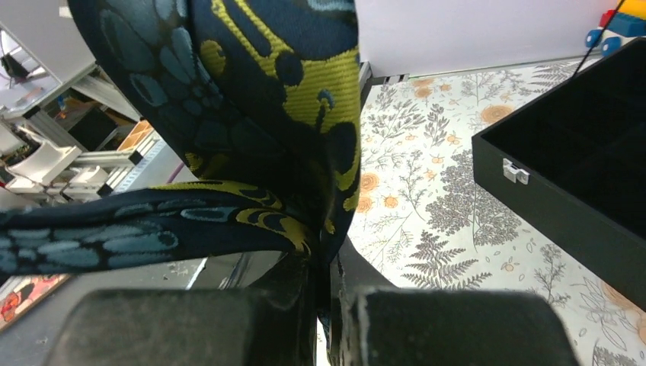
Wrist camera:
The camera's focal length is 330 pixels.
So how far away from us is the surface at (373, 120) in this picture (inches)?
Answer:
22.9in
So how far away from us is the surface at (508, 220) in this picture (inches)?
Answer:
14.6in
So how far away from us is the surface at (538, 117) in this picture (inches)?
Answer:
14.7in
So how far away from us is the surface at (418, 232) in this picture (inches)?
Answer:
15.8in
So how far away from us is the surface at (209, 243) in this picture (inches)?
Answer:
3.7in
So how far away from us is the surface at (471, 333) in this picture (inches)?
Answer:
1.2in
